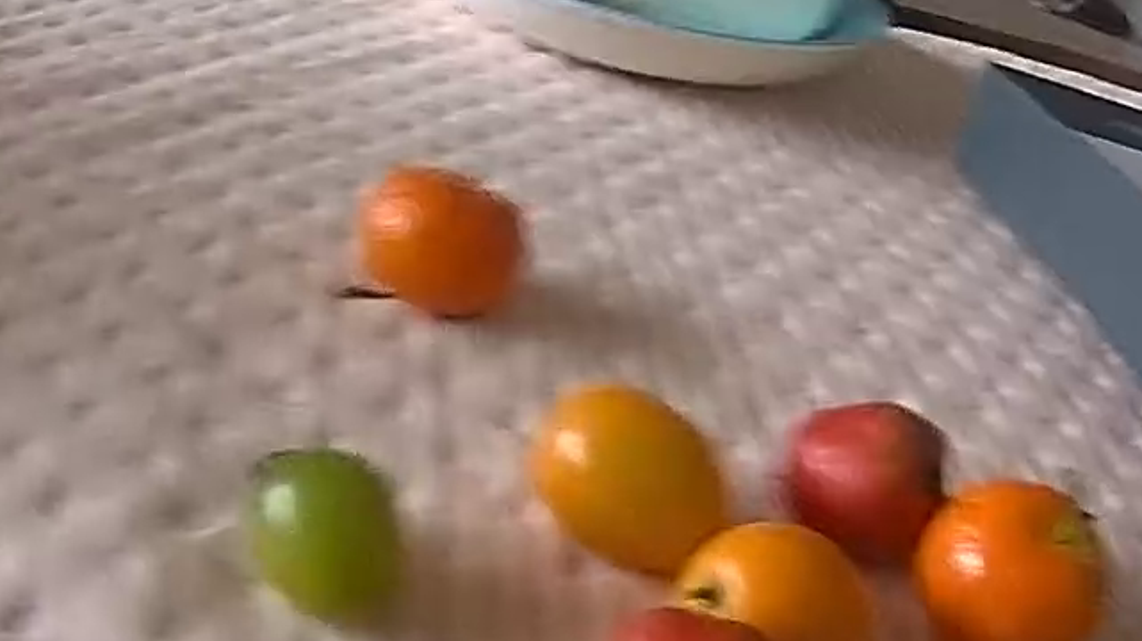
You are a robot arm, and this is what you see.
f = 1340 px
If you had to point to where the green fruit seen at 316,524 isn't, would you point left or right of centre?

right

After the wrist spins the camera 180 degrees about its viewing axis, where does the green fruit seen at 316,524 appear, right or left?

right

